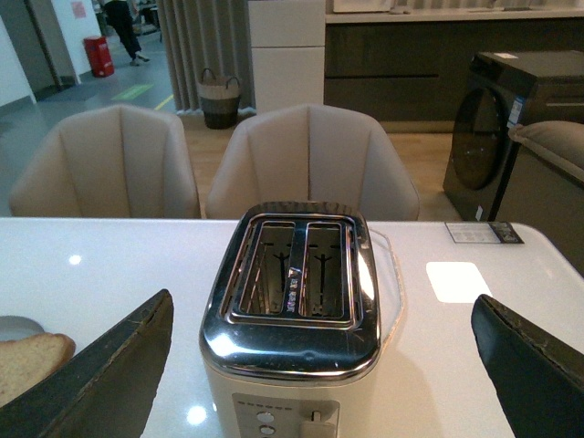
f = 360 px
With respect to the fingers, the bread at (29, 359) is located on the left.
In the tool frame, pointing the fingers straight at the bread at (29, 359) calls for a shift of 0.304 metres to the left and 0.267 metres down.
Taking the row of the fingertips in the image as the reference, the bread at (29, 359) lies below it.
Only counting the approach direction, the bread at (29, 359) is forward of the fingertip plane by 0.197 metres.
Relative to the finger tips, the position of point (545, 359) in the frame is lower.
